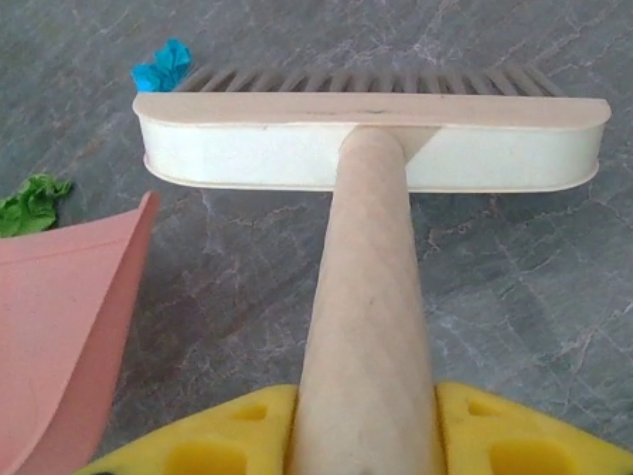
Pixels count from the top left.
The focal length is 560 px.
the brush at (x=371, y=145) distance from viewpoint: 6.1 inches.
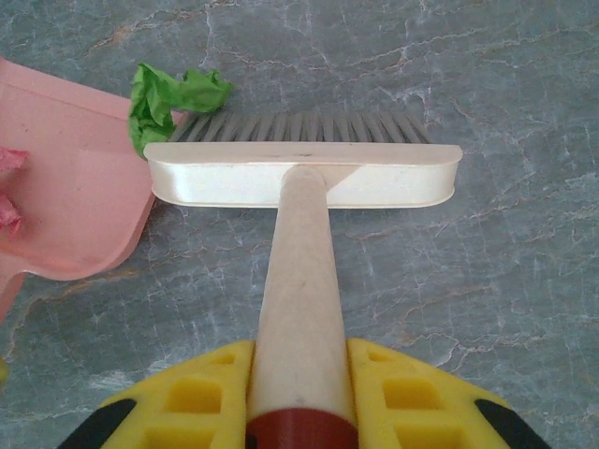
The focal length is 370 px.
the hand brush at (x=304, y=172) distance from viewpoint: 6.4 inches.
